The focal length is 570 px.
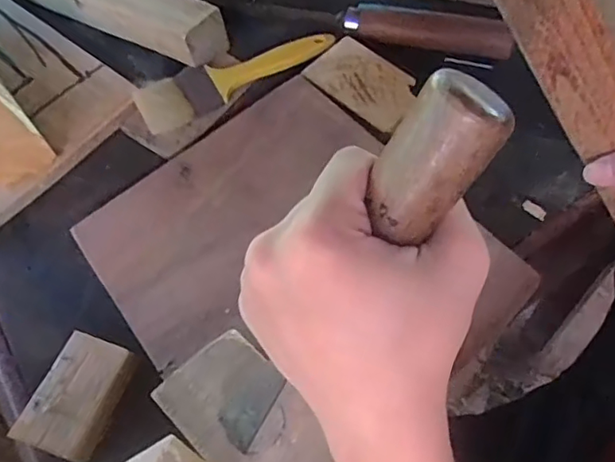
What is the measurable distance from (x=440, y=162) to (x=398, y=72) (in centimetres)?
31.2

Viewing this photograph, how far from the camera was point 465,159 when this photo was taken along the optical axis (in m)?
0.181

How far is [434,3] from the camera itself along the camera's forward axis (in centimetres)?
52.5

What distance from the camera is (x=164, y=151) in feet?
1.548

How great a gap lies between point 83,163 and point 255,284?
1.065 ft

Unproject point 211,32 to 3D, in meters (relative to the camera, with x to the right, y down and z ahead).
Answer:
(-0.081, -0.168, 0.488)

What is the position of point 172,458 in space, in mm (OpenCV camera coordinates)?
(-60, 102, 262)

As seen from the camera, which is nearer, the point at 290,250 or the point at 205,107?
the point at 290,250

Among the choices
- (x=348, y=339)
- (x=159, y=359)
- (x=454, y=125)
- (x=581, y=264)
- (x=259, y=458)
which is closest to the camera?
(x=454, y=125)

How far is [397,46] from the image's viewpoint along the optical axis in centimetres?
50.4

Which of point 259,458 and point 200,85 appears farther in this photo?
point 200,85

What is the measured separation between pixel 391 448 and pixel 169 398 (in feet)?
0.522

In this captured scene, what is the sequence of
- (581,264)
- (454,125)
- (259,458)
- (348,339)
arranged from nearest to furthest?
(454,125), (348,339), (259,458), (581,264)

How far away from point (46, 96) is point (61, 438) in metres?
0.288

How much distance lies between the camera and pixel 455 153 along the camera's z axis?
180mm

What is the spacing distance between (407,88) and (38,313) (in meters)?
0.329

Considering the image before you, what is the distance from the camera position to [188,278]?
396 mm

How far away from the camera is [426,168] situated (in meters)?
0.185

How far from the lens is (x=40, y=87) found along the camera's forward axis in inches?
19.86

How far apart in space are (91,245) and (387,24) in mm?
307

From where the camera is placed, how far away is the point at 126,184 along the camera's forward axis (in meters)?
0.469

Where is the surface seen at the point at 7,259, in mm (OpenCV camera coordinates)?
(-224, 21, 446)

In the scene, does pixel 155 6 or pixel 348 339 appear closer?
pixel 348 339
